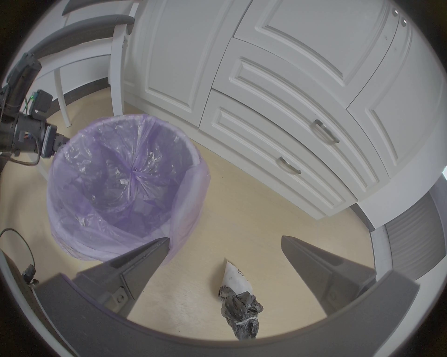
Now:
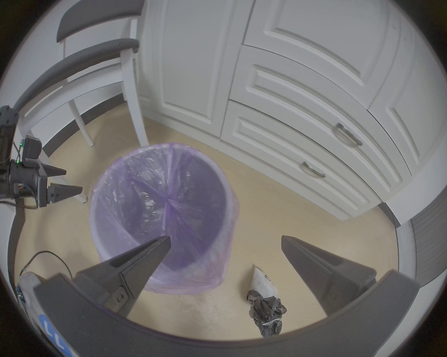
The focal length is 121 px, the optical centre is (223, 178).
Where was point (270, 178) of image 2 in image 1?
[246, 173]
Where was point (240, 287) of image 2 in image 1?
[211, 283]
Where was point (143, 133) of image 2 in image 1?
[120, 110]
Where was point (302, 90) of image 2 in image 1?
[283, 85]
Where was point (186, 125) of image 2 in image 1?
[166, 113]
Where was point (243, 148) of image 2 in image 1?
[221, 140]
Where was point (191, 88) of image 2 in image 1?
[176, 74]
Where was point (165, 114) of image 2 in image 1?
[147, 101]
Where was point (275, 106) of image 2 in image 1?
[256, 99]
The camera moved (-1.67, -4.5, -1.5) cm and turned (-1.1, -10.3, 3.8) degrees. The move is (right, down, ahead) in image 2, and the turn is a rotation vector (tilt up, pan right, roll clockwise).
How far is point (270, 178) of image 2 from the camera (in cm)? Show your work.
Match in image 1: (246, 173)
Lens distortion: small
With the camera's turn undone = (246, 173) rotated by (1.1, 10.3, -3.8) degrees = (269, 168)
Parallax in y = 168 - 178 = -10 px
Pixels from centre = 168 - 178 = -10 px
Depth = (focal length × move down - pixels from centre × move ahead) / parallax = (121 × (-4.5) - (-10) × (-1.5)) / (-10) = (-544.5 - 15) / (-10) = -559.5 / (-10) = 56.0 cm
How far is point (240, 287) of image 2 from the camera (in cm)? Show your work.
Match in image 1: (211, 283)
Lens distortion: too large to triangulate
Depth by eye ≈ 28.4 cm
